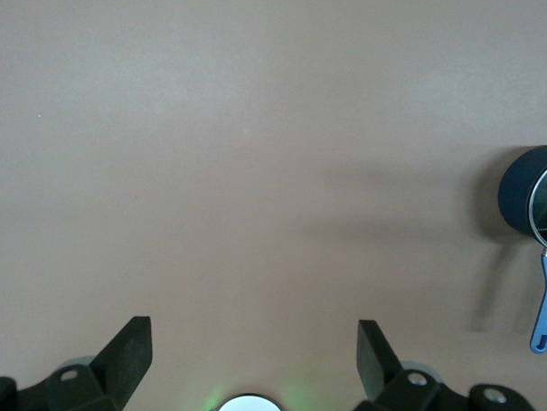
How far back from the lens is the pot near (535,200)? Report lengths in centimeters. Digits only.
56.8
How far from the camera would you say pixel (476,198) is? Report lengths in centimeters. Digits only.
60.5
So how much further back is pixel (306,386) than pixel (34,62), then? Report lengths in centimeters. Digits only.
12.4
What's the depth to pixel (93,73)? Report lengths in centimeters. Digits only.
57.1
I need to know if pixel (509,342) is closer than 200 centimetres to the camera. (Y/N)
Y
